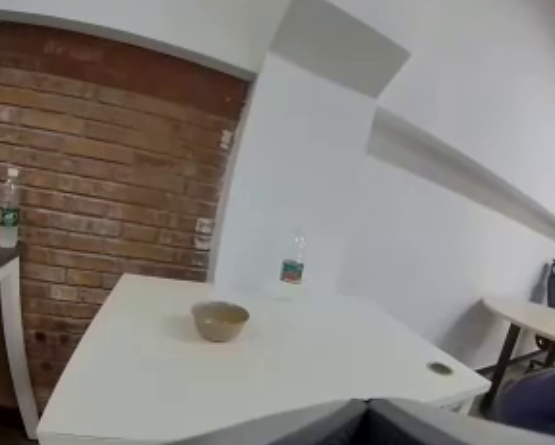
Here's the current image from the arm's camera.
What is the direct line distance between the point at column 111, row 213 and the point at column 318, row 182, in centimetres? Roughly is fine. Tell me briefly.

They're about 69 cm apart.

What is the direct line distance between the point at column 196, row 132 and the point at column 468, row 345, in centimetres? Roughly is fine. Tell me briefly.

They're about 214 cm apart.

What is the direct line distance between the point at column 511, row 39 and the point at column 455, row 173, in centimetres? Roughly is fine. Tell me briefly.

They're about 96 cm apart.

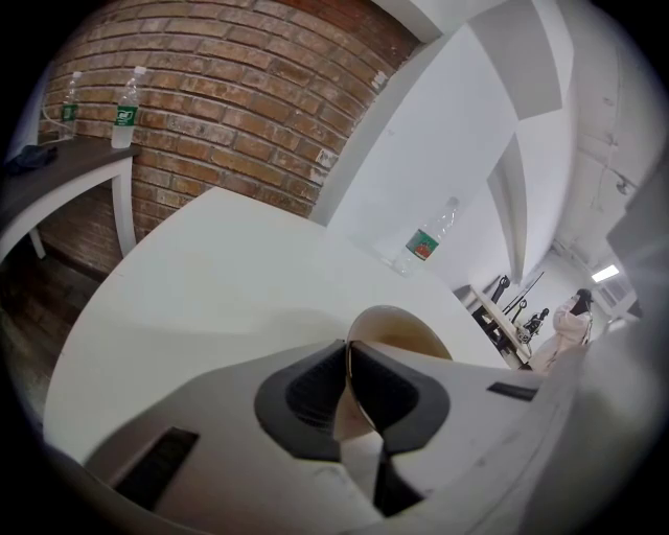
What is the direct line distance between the point at column 319, row 246 and the point at column 234, row 313, in centimetres? Roughly is fine. Tell me briefly.

They're about 19 cm apart.

What is the direct line distance between the point at column 262, row 282 and the point at column 298, row 217, in centimetres? Roughly is fine. Tell me briefly.

They're about 22 cm apart.

What is the direct line distance between the point at column 443, row 261 and the point at column 305, row 308, in centimetres? Roughly is fine. Tell me briefly.

They're about 101 cm apart.

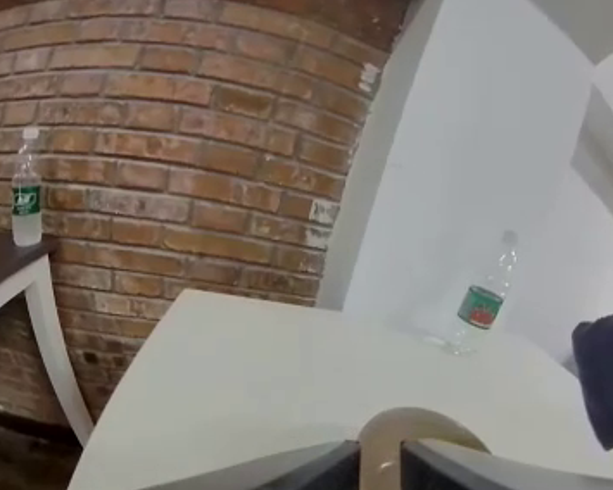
What is the direct line distance between the point at column 180, row 309 and the point at column 265, row 126, in centimetres? Roughly is fine. Tell me briefly.

They're about 38 cm apart.

What is the direct line distance between the point at column 544, row 249 and the point at column 437, row 273, in centimetres? Roughly is fine. Tell me briefly.

They're about 62 cm apart.

What is the direct line distance between the point at column 408, row 247 and the point at column 517, row 283, in centimetres? Roughly is fine. Tell me briefly.

They're about 30 cm apart.

